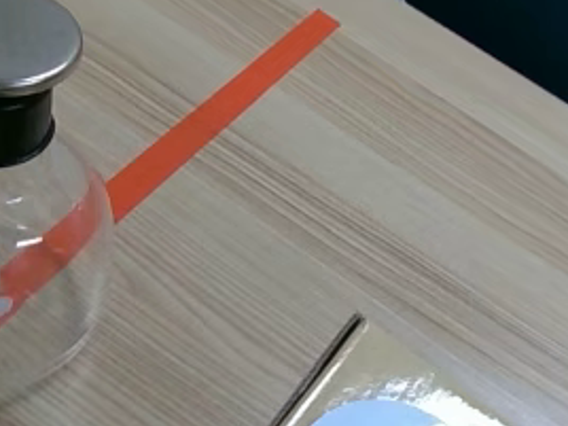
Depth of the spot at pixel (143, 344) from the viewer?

14.8 inches

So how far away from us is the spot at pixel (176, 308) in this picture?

15.4 inches

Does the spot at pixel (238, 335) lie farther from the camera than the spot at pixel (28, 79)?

yes

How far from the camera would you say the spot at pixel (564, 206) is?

19.9 inches

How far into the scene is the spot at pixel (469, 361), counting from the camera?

16.3 inches

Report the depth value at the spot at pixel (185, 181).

17.3 inches

